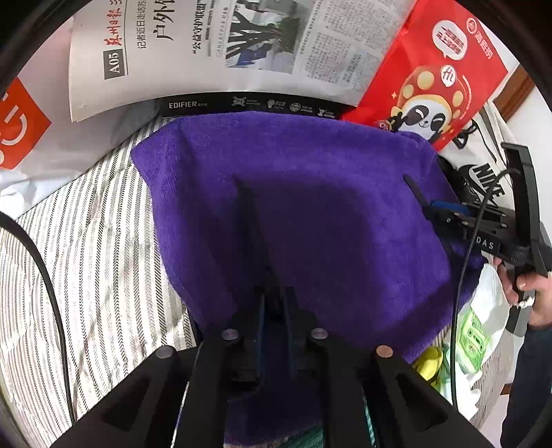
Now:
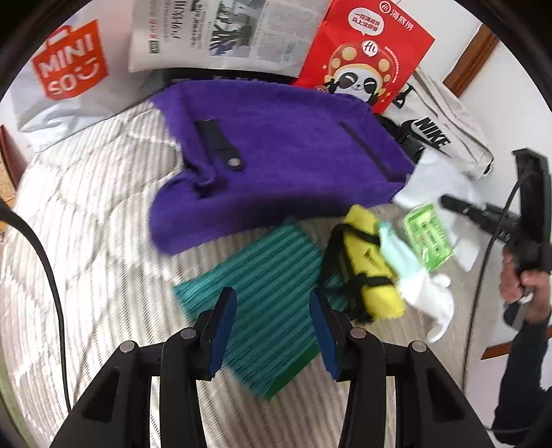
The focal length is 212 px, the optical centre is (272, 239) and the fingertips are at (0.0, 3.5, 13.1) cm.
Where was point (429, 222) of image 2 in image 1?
[472, 325]
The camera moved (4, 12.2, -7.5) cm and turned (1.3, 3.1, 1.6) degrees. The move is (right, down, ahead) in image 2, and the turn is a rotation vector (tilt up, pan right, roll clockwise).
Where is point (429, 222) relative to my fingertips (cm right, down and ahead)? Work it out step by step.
In image 1: (472, 325)
Lens distortion: too large to triangulate
Depth: about 20.8 cm
Right of the camera: about 19.2 cm
Down from the camera: about -2.1 cm
From the fingertips = (right, down, depth) - fingertips = (19.2, -2.1, 20.8) - (0.0, 3.5, 13.1) = (19.2, -5.6, 7.7) cm
If I closed now, would that point be between the fingertips? no
